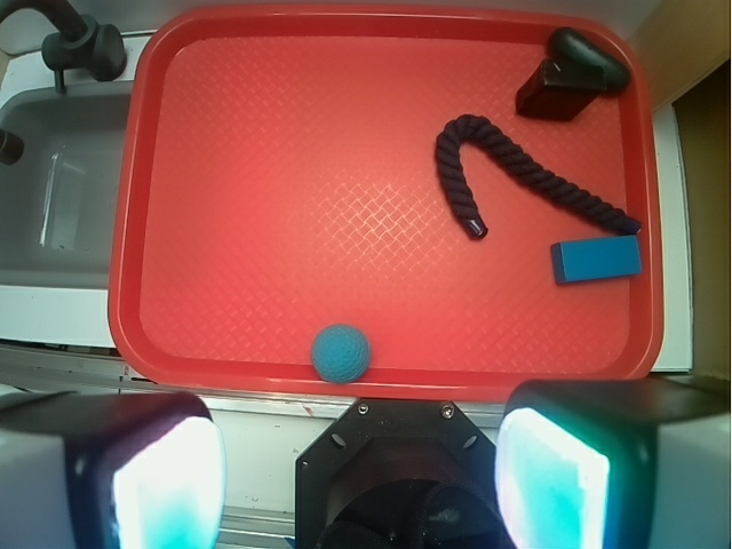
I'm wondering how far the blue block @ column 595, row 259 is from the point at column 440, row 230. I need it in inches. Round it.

4 in

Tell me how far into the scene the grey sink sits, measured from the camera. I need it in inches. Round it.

12 in

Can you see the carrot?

No

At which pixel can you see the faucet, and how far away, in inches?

column 80, row 47, 11 in

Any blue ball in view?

Yes

